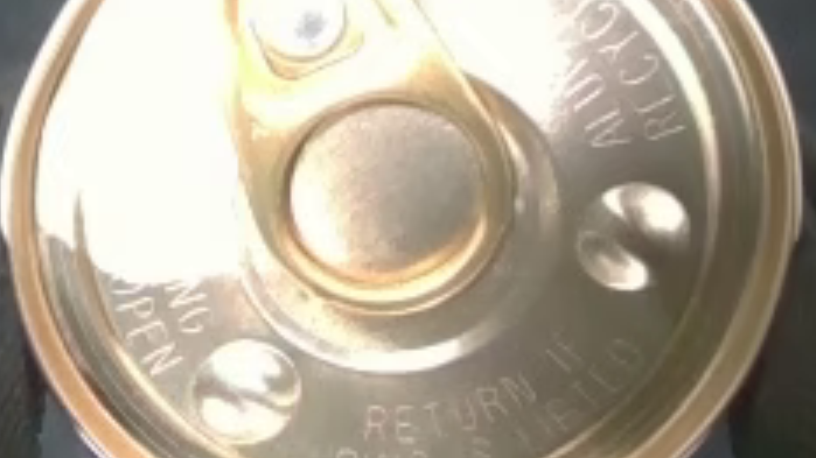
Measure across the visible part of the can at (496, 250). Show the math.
Real span ≈ 6.8 cm
Opposite edges: (52, 29), (745, 374)
Span in the image = sqrt((745 - 52)^2 + (374 - 29)^2) = 774 px
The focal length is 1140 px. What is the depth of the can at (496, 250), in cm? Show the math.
Distance = focal length * real span / span in the image = 1140 * 6.8 / 774 = 10.0 cm
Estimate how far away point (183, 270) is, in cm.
10.0
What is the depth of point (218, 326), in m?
0.100
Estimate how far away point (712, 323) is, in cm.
10.0
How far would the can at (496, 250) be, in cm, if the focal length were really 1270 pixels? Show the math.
Distance = focal length * real span / span in the image = 1270 * 6.8 / 774 = 11.2 cm
